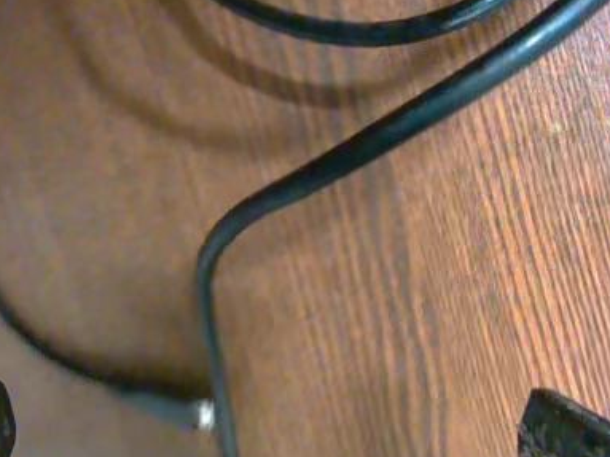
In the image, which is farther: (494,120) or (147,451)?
(147,451)

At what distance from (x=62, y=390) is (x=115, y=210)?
0.094m

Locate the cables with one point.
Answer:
(207, 314)

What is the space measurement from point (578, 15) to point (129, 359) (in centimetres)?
19.4

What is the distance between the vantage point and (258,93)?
173 mm

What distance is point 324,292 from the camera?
0.179 metres

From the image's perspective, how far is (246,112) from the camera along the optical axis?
176mm

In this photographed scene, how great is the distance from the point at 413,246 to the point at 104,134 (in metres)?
0.124

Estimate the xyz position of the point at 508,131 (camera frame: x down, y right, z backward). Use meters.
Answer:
(-0.028, 0.058, -0.151)

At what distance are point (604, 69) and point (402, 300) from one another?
86 mm

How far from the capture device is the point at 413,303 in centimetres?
16.9

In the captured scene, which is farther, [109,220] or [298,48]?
[109,220]

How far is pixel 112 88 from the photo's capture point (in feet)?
0.629

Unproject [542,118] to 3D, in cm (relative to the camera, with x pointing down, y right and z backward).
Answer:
(-3.1, 6.6, -14.8)

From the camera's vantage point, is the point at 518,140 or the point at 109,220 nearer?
the point at 518,140

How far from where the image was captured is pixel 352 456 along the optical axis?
0.187 metres

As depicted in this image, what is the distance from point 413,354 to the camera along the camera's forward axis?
0.173 meters

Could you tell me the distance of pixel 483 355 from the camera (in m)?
0.165
